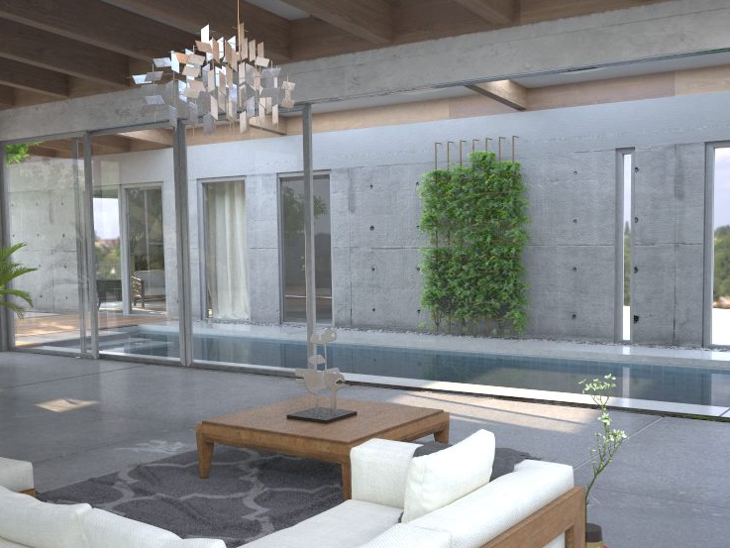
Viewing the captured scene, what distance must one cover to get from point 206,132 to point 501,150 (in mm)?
8165

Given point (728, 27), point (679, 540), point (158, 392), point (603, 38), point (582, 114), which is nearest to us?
point (679, 540)

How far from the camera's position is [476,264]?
12.1 metres

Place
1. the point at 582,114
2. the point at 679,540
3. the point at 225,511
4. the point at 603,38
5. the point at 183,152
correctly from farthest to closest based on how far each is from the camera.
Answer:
the point at 582,114, the point at 183,152, the point at 603,38, the point at 225,511, the point at 679,540

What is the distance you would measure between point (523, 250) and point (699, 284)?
237cm

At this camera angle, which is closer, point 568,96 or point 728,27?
point 728,27

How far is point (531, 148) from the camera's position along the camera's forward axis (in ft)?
38.8

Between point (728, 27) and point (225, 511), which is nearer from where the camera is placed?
point (225, 511)

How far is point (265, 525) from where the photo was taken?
426cm

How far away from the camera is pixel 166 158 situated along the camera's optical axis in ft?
32.5

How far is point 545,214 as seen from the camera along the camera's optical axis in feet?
38.5

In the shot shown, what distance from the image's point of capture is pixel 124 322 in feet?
34.3

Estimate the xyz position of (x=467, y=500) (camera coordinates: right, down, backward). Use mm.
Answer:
(341, 759, -2906)

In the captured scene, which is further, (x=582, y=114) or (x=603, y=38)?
(x=582, y=114)

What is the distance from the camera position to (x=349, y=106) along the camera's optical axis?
13.4m

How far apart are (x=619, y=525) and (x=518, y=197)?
311 inches

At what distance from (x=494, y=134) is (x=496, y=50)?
479 centimetres

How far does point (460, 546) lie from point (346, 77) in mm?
6239

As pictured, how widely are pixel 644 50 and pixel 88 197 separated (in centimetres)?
672

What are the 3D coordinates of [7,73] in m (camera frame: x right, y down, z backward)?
(-3.98, -2.22, -9.93)

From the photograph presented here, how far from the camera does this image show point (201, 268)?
9.67 meters

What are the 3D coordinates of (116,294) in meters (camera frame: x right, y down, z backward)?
(-2.96, 0.25, -10.52)

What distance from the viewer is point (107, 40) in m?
8.26
